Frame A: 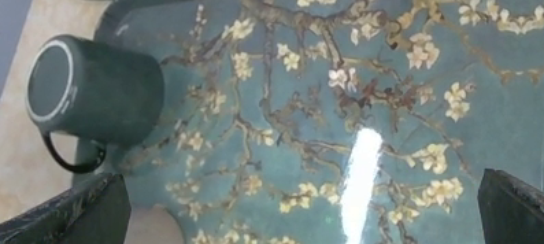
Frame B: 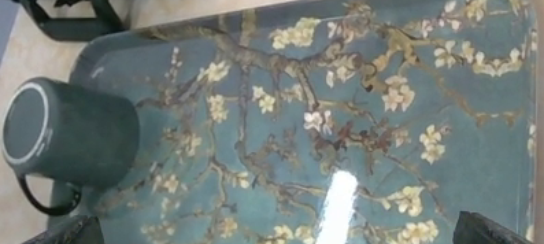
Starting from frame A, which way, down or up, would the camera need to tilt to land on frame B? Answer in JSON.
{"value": "up"}
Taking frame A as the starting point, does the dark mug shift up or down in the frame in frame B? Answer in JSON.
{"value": "down"}
